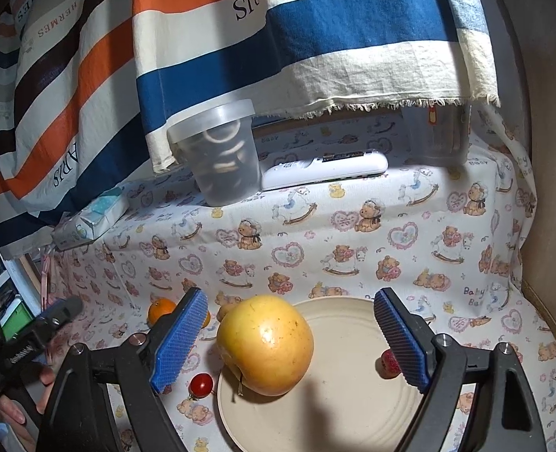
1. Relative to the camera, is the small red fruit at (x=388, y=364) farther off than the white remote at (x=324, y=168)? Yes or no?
no
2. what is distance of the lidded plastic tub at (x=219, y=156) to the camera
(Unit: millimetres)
245 millimetres
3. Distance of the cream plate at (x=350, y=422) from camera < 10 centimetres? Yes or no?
no
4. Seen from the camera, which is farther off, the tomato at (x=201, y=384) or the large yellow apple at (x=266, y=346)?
the tomato
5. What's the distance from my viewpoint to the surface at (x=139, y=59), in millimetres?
175 millimetres
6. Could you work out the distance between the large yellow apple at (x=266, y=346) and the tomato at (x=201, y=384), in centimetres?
11.1 centimetres
